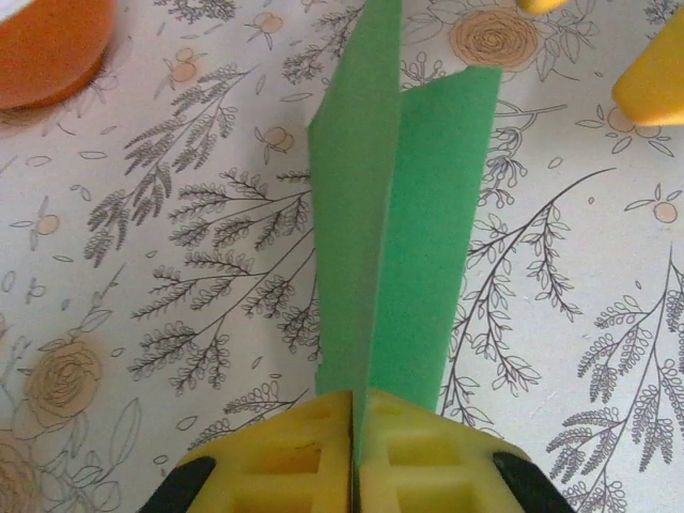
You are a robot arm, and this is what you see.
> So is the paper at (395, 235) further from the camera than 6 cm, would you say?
Yes.
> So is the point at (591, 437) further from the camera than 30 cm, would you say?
No.
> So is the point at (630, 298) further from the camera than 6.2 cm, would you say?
Yes.
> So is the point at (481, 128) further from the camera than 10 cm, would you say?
Yes.
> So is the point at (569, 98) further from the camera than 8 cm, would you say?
Yes.
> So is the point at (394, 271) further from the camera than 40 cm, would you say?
No.
